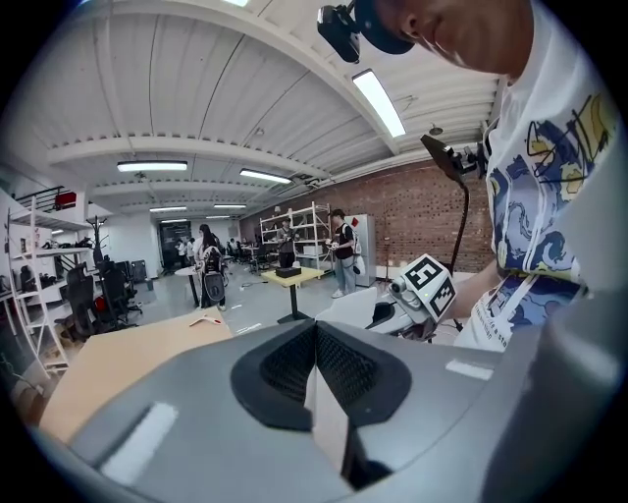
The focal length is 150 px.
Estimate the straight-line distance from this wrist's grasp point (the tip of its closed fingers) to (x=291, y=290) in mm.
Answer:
1877

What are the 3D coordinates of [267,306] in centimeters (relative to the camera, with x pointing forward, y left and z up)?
(250.4, 79.7, -104.5)

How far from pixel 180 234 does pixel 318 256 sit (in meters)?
5.880

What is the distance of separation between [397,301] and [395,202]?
3.192 metres

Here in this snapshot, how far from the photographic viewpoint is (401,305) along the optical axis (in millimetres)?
225

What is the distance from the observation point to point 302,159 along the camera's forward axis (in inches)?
119.21

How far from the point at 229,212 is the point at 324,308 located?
523.3 centimetres

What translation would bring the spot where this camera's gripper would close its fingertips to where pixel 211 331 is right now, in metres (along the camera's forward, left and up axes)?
(0.538, 0.551, -0.400)

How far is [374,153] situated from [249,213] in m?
5.096

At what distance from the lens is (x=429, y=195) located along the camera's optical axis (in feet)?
7.570

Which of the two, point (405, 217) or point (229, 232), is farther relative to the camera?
point (229, 232)

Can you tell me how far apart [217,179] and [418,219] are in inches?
191.64

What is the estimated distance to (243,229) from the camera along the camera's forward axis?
6252mm

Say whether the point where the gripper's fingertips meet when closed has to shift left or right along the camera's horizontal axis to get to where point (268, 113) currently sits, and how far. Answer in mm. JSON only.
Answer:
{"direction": "left", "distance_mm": 592}

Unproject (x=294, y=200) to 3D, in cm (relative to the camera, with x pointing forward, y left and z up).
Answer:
(493.1, 57.6, 163.0)

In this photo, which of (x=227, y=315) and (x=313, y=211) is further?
(x=313, y=211)

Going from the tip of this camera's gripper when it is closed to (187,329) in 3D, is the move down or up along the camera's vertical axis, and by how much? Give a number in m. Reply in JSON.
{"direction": "down", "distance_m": 0.415}

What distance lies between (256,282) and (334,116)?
4.038 meters

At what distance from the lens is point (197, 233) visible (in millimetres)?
5462

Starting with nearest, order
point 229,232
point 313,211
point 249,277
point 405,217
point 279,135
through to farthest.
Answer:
point 279,135 → point 405,217 → point 313,211 → point 249,277 → point 229,232

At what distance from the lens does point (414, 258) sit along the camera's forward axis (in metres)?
2.671

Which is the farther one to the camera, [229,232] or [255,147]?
[229,232]

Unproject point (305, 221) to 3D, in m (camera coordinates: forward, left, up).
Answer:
(4.574, 0.187, 0.837)

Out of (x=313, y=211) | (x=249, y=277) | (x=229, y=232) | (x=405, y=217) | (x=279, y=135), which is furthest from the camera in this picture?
(x=229, y=232)

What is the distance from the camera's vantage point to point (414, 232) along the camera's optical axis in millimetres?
2609

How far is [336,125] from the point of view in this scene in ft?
6.268

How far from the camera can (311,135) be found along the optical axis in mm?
2148
